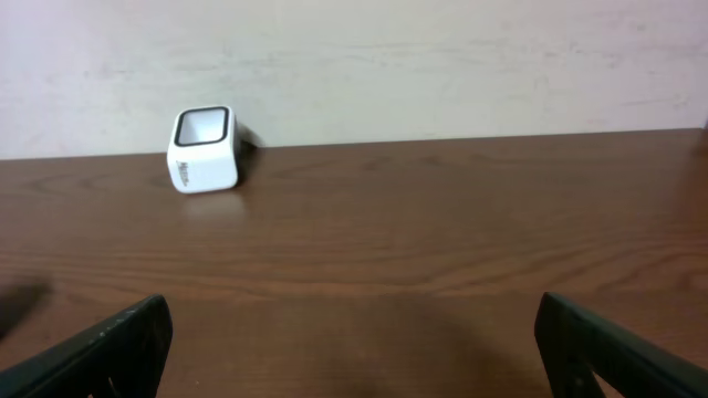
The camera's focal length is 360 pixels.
<question>Does point x=664, y=342 or point x=310, y=139 sit farther from the camera?</question>
<answer>point x=310, y=139</answer>
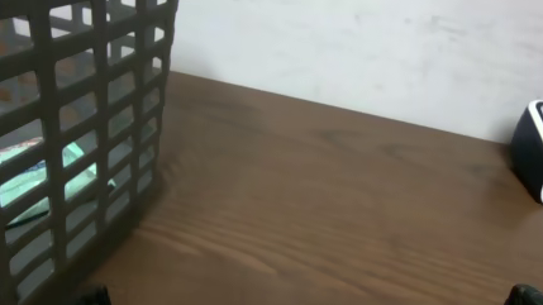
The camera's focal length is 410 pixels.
<question>Does point x=151, y=133 or point x=333, y=122 sit farther from the camera?</question>
<answer>point x=333, y=122</answer>
